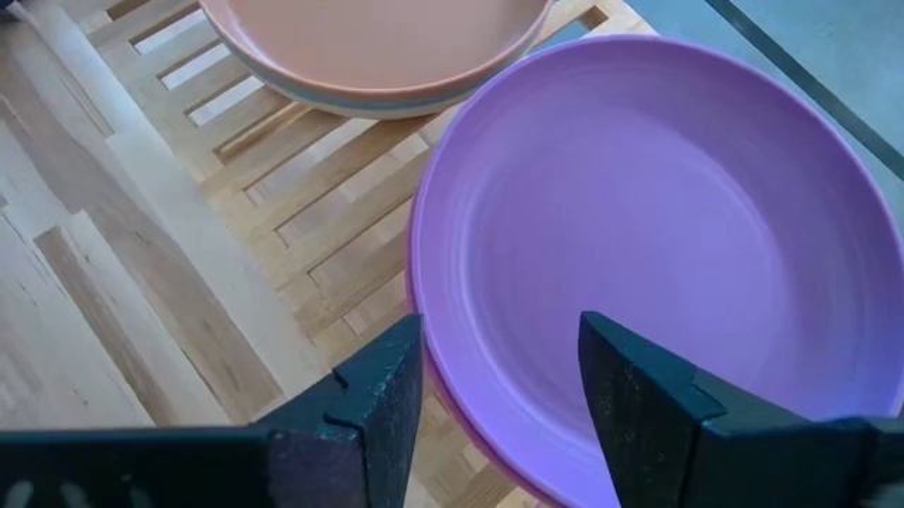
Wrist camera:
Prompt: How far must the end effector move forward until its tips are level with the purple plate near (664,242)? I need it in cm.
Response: Roughly 9.2 cm.

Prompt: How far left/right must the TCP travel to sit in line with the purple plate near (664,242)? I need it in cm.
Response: 7.8 cm right or so.

